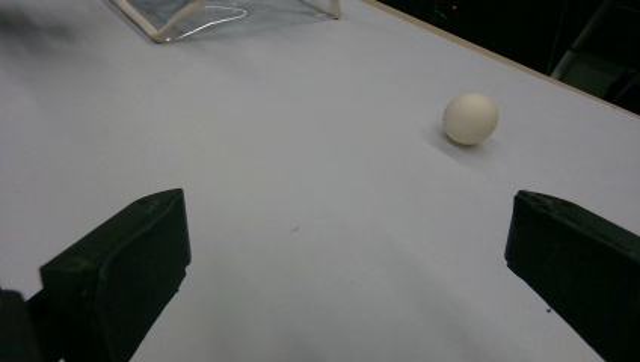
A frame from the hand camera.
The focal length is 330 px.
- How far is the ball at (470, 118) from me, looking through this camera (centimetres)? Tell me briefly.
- The ball at (470, 118) sits 24.1 centimetres from the camera.
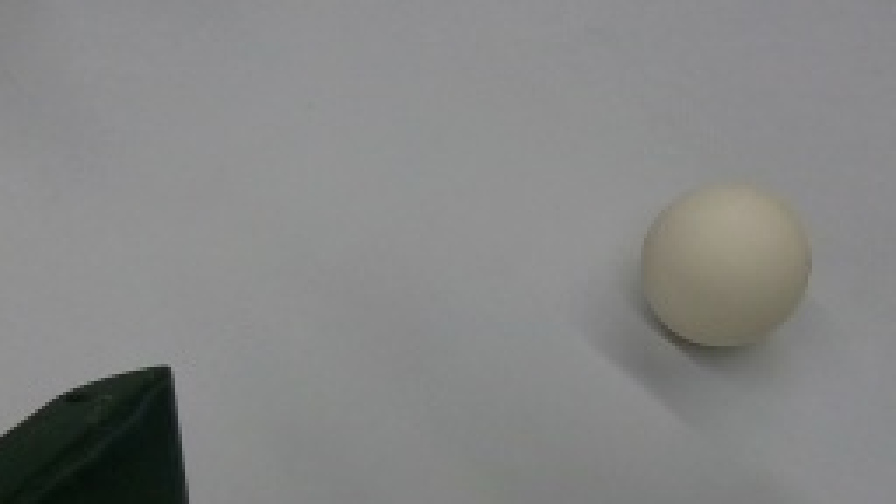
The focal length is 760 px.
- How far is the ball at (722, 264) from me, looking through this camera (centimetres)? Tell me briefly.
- The ball at (722, 264) sits 17.2 centimetres from the camera.
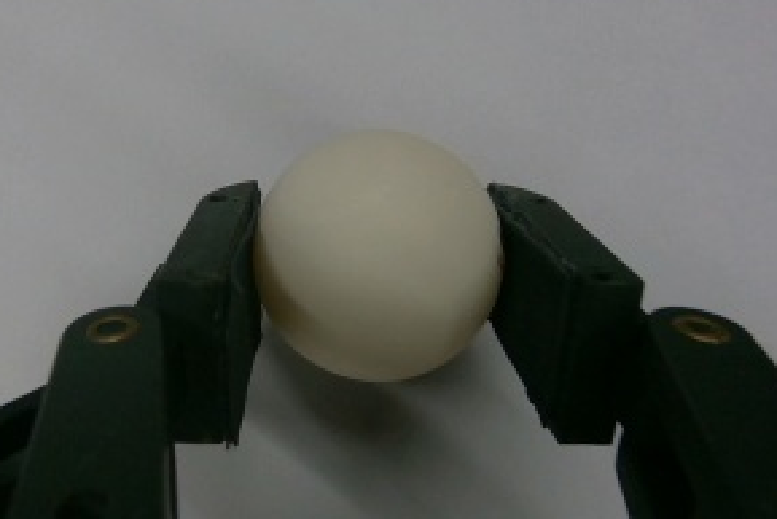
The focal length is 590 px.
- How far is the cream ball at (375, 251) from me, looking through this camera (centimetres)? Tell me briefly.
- The cream ball at (375, 251) sits 7.1 centimetres from the camera.
